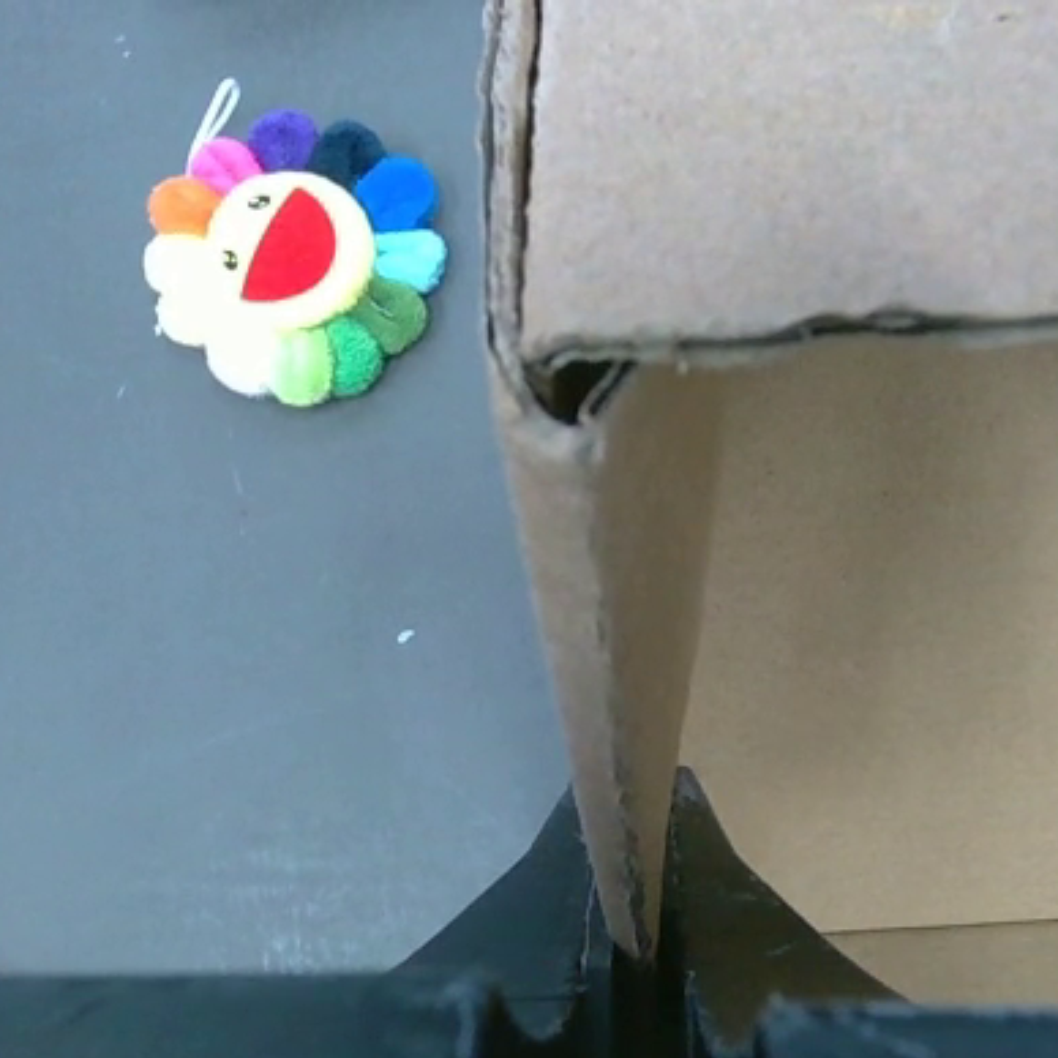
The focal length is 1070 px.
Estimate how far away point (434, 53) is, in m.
0.28
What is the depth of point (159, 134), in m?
0.28
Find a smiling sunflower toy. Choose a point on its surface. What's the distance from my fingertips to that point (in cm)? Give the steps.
Where the fingertips would meet: pixel (639, 794), depth: about 14.9 cm
Smiling sunflower toy: pixel (295, 257), depth: about 24.9 cm
Ahead = object depth - fingertip depth = 24.9 - 14.9 = 10.0 cm
Right of the fingertips: about -8.0 cm
Down from the fingertips: about -11.3 cm
Total distance = sqrt(ahead^2 + right^2 + down^2) = sqrt(10.0^2 + (-8.0)^2 + (-11.3)^2) = 17.1 cm
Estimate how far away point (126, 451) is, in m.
0.27
